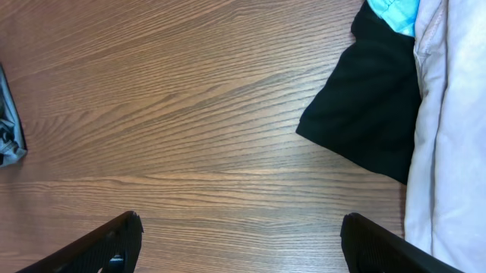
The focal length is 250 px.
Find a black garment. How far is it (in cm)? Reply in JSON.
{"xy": [358, 118], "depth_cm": 26.7}
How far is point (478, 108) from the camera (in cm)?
20.2
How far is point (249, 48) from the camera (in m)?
0.315
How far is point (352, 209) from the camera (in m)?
0.292
